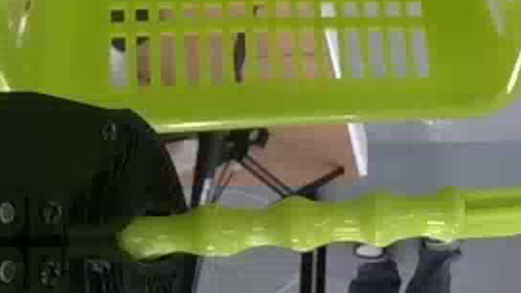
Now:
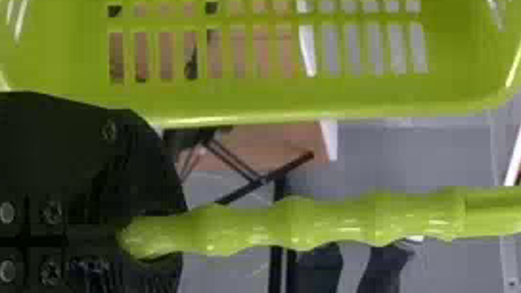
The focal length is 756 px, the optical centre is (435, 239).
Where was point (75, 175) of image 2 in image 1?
on the gripper
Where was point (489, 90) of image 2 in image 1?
moved
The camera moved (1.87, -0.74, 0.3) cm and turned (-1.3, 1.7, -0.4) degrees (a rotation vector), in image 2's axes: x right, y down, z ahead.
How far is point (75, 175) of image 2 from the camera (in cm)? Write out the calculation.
Same point in image 1: it moves with the camera, so can't triangulate
Estimated depth ≈ 16.5 cm
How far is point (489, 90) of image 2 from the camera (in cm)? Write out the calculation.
Same point in image 1: it moved, so can't triangulate
Estimated depth ≈ 38.5 cm
